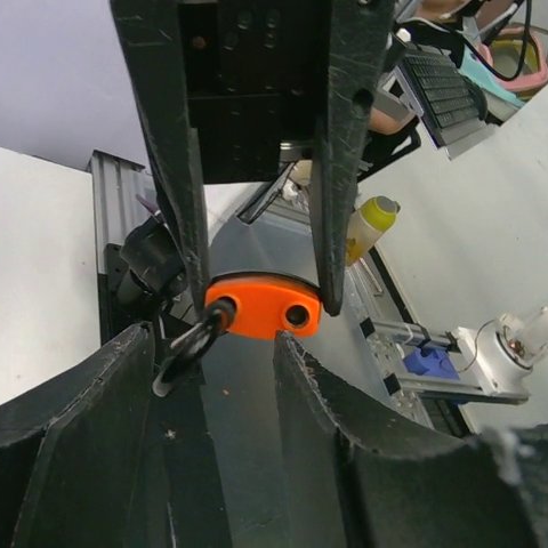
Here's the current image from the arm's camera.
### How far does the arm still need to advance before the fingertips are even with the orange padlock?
2.6 centimeters.

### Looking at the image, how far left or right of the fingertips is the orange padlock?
2.2 centimeters to the right.

